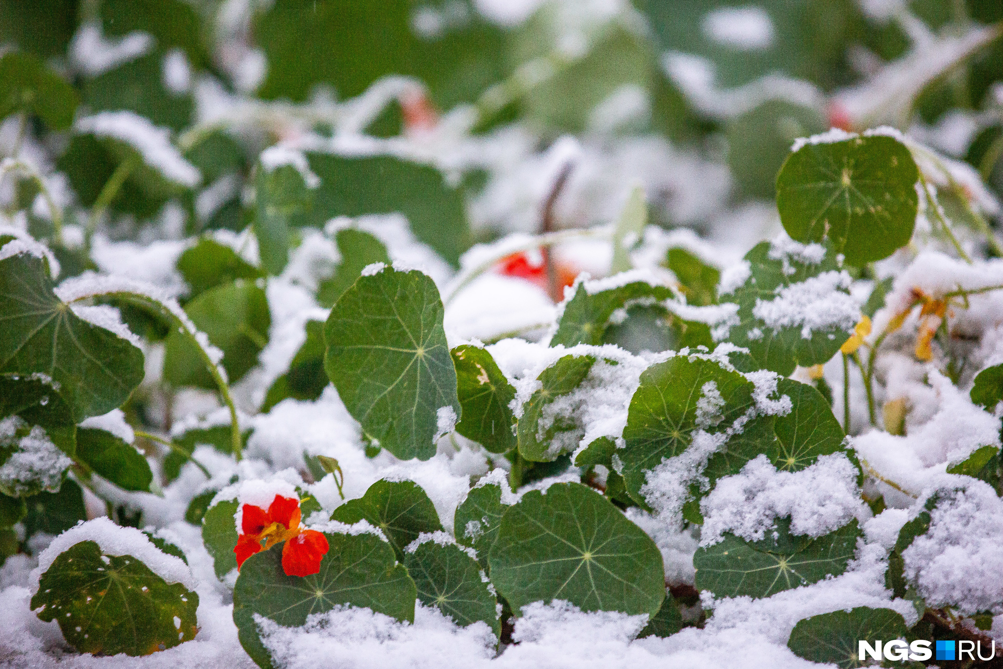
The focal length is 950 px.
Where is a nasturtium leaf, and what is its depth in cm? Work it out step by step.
Position in the image: (392, 360)
Edges: (376, 274), (412, 456)
Size in the image = sqrt((412 - 376)^2 + (456 - 274)^2) = 186 px
Real size: about 7.3 cm
Distance from the camera = focal length * real size / size in the image = 950 * 7.3 / 186 = 37.3 cm
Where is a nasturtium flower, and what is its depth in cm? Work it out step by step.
Position in the image: (278, 533)
Edges: (243, 517), (323, 557)
Size in the image = sqrt((323 - 243)^2 + (557 - 517)^2) = 89 px
Real size: about 3.3 cm
Distance from the camera = focal length * real size / size in the image = 950 * 3.3 / 89 = 35.2 cm
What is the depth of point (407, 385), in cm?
37.0
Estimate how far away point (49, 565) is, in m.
0.36
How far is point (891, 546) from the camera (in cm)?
35.6
